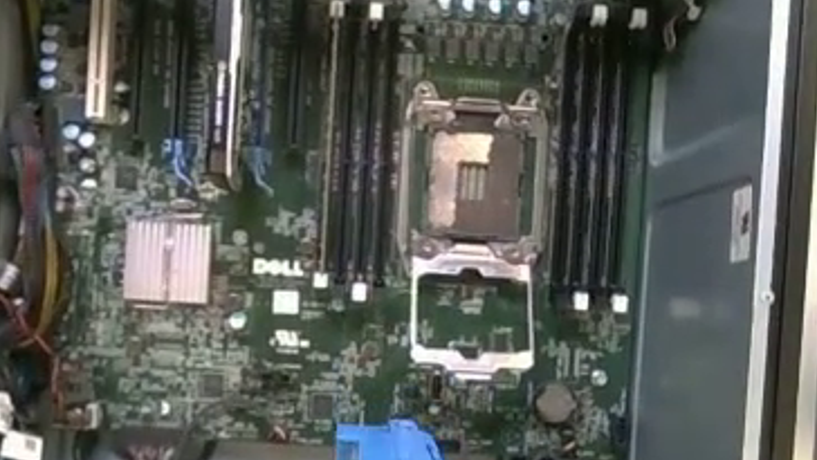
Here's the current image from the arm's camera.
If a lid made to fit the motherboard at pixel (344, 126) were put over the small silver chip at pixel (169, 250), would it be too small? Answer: No.
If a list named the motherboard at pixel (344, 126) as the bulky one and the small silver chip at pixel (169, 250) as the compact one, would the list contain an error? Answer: No.
